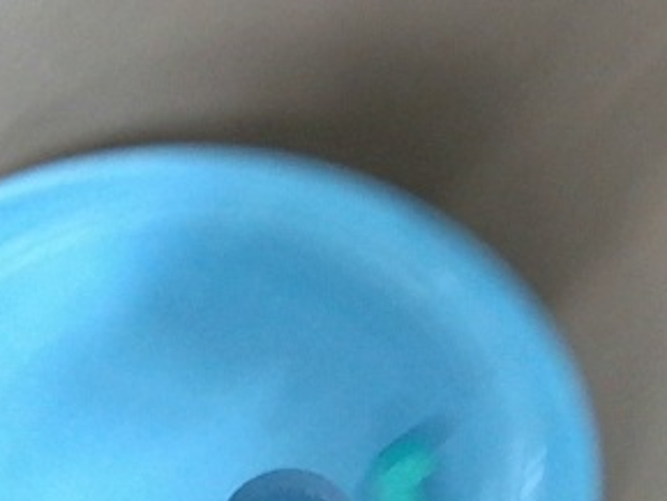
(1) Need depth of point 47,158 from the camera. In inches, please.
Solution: Maybe 7.9 inches.
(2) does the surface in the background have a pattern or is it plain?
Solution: plain, with soft shadows
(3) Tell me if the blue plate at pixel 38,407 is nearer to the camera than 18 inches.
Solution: Yes
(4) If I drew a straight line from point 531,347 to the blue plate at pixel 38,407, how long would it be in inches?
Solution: I get 4.6 inches.
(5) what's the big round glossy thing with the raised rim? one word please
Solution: plate
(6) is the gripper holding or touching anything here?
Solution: nothing that can be seen
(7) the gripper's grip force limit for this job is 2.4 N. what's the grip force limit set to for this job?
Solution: the grip force limit is 2.4 N.
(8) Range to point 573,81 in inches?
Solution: It's roughly 8.3 inches from the lens.
